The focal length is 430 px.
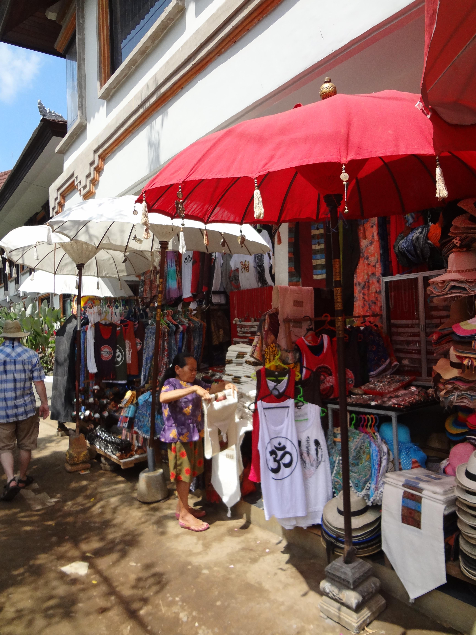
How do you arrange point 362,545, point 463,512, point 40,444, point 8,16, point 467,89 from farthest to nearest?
point 8,16, point 40,444, point 362,545, point 463,512, point 467,89

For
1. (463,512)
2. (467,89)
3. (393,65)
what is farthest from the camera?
(393,65)

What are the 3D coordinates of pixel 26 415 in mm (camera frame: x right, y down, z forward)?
(-2696, 1244, 5480)

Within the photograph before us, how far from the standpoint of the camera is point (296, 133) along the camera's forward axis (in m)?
2.16

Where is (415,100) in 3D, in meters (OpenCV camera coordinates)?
(1.01, -1.23, 2.45)

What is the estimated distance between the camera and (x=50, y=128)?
11.4m

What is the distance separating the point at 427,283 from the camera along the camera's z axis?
164 inches

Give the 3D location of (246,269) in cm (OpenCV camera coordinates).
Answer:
(12, -69, 625)

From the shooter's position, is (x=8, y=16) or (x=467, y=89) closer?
(x=467, y=89)

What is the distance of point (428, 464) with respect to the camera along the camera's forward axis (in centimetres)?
342

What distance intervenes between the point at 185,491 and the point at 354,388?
2.02 m

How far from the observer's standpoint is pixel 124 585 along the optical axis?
3.42m

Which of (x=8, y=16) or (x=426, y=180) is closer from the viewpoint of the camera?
(x=426, y=180)

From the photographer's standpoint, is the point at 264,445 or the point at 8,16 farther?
the point at 8,16

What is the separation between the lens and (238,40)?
507cm

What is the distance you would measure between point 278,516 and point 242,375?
68.2 inches

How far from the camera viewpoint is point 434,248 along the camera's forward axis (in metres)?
3.88

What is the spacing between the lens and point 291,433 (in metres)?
3.75

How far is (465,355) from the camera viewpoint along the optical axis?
2.87 metres

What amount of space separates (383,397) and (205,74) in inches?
184

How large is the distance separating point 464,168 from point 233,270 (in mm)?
3837

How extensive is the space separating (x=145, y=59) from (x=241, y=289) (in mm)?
4313

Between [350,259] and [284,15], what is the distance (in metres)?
2.59
